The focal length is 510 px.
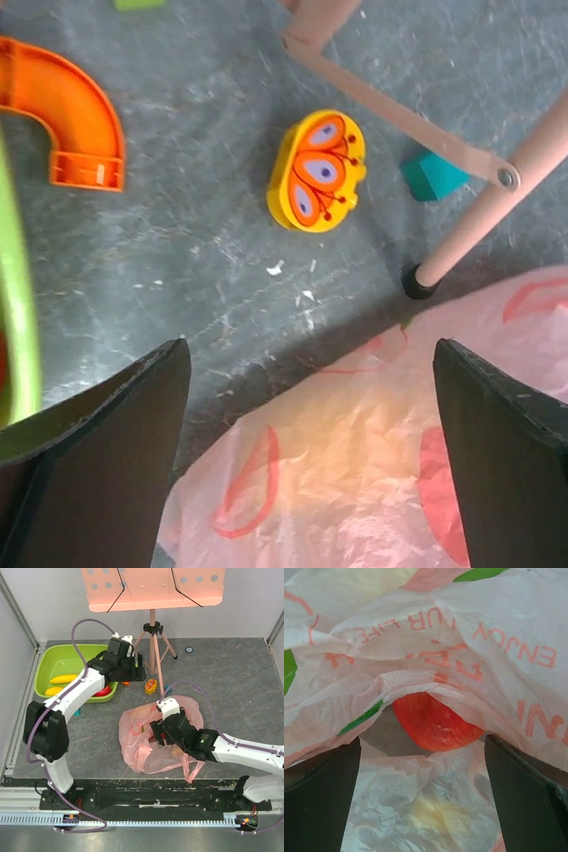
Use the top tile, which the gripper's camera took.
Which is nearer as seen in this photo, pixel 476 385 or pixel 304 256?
pixel 476 385

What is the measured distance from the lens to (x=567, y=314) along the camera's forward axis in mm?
250

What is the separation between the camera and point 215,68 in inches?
10.88

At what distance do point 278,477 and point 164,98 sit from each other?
20.2 centimetres

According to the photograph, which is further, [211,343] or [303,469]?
[211,343]

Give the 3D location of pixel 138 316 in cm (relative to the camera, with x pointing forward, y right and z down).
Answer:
(28.3, -7.8, 1.8)

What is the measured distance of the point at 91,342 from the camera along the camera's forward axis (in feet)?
0.914

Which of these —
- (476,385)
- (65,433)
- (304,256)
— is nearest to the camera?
(65,433)

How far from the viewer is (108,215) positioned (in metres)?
0.273

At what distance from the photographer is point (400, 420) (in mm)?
256

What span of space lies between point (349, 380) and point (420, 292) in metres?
0.074

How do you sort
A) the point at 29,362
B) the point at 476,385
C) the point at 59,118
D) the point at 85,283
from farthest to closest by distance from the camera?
the point at 85,283, the point at 59,118, the point at 29,362, the point at 476,385

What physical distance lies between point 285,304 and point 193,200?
0.078 m

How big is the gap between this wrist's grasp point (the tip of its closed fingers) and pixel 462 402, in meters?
0.047

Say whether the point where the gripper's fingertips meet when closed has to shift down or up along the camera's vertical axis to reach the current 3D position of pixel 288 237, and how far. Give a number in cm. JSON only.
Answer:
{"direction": "up", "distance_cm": 4.6}

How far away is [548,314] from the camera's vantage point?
25.5 centimetres

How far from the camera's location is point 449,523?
24.0 cm

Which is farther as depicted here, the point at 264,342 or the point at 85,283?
the point at 264,342

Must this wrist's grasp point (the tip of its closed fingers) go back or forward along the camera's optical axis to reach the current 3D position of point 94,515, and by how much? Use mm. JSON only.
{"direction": "back", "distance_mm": 63}

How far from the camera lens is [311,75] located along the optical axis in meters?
0.289

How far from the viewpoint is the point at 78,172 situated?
0.836 ft

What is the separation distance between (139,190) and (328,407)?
0.151m

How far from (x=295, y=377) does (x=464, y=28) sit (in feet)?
0.777

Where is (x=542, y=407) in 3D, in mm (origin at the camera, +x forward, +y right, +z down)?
(90, 47, 23)

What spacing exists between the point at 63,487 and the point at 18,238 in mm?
133

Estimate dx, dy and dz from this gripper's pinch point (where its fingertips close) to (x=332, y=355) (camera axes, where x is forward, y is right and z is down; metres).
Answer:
(0.162, 0.021, 0.025)

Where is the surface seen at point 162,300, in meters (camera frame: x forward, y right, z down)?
(0.284, -0.066, 0.009)
